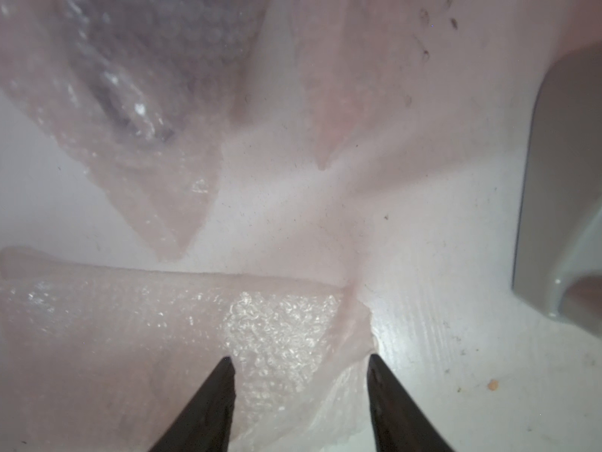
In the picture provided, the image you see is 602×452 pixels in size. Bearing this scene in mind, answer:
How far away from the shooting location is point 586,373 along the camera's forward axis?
14.2 cm

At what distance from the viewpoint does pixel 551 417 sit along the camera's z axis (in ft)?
0.498

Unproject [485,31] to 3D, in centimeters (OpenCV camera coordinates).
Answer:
(9.2, -9.0, 12.4)

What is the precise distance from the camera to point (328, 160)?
15.3 centimetres

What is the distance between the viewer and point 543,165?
117mm

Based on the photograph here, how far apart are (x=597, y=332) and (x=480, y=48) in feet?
0.424

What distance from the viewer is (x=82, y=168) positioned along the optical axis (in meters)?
0.193

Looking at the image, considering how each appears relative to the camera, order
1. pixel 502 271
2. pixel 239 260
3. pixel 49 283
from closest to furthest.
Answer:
pixel 502 271, pixel 239 260, pixel 49 283

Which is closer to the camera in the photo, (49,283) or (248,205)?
(248,205)

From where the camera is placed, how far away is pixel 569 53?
11.5cm

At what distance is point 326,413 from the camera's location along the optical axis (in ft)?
0.613

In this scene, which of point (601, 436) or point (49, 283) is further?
point (49, 283)

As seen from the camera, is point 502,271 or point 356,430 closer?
point 502,271

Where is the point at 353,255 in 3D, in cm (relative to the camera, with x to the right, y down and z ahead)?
(3.4, 1.7, 16.0)

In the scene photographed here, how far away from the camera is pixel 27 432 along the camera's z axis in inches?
10.87

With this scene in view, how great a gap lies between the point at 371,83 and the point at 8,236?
12.53 inches

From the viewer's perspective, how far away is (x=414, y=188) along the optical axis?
0.474 ft

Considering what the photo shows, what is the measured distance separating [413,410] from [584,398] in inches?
6.54

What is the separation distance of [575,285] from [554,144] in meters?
0.058

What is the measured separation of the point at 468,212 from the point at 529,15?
0.296 feet

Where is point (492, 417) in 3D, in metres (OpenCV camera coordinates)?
(0.123, 0.115, 0.160)

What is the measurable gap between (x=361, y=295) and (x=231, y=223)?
3.85 inches

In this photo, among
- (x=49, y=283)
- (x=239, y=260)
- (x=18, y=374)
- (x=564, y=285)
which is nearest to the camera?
(x=564, y=285)
